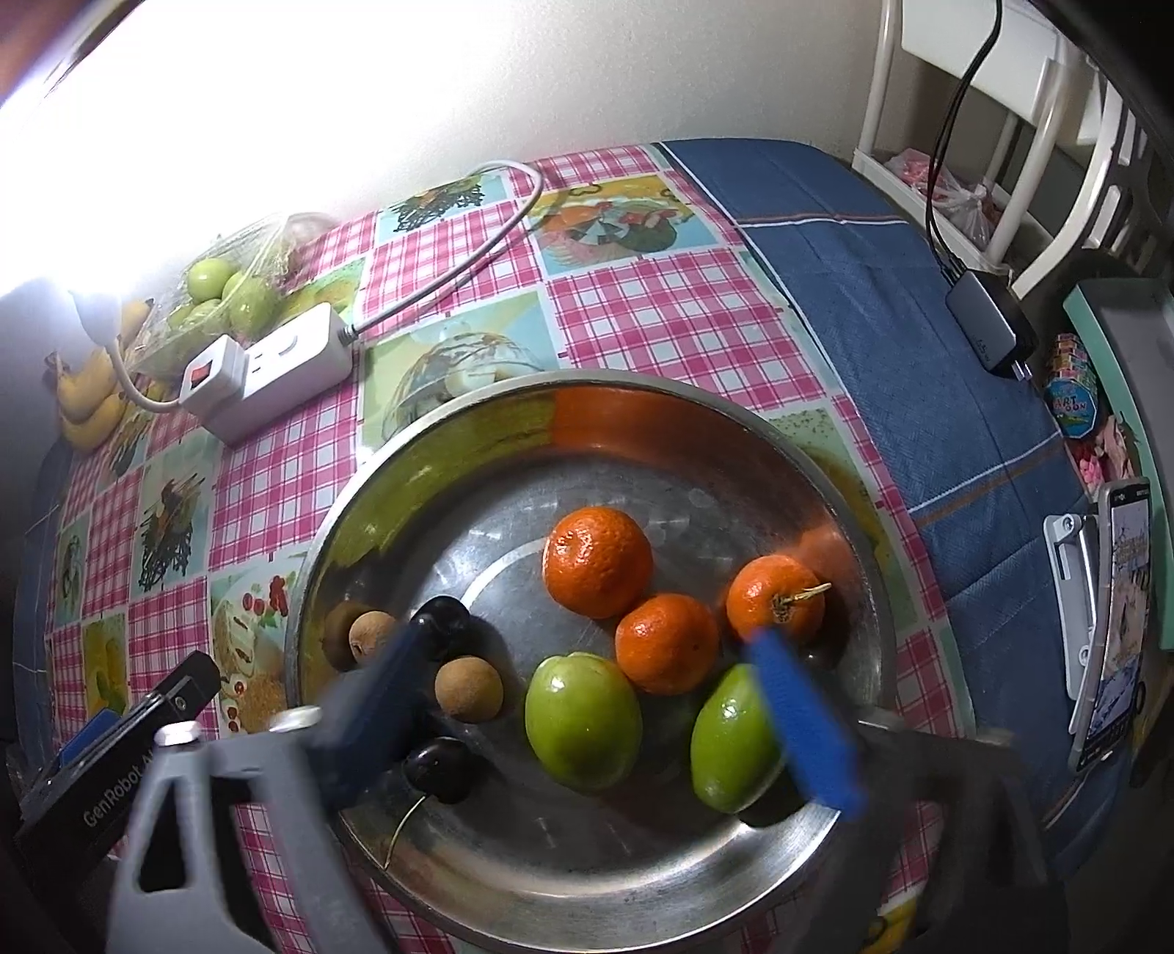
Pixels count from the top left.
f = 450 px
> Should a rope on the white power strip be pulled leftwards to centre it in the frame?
no
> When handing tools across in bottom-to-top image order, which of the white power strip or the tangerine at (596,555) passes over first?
the tangerine
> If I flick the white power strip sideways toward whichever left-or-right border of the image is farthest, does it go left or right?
right
